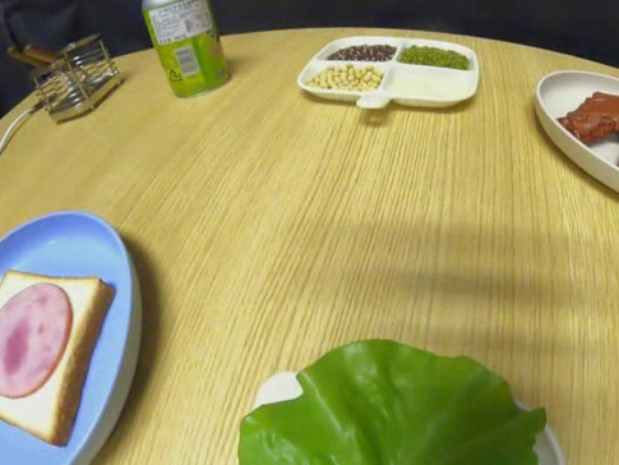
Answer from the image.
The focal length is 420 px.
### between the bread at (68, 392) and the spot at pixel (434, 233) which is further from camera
the spot at pixel (434, 233)

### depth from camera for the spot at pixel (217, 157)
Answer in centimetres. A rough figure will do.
33 cm

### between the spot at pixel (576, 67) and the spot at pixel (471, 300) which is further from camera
the spot at pixel (576, 67)

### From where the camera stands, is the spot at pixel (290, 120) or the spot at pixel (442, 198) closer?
the spot at pixel (442, 198)

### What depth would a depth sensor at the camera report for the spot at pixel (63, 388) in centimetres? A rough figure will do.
18 cm

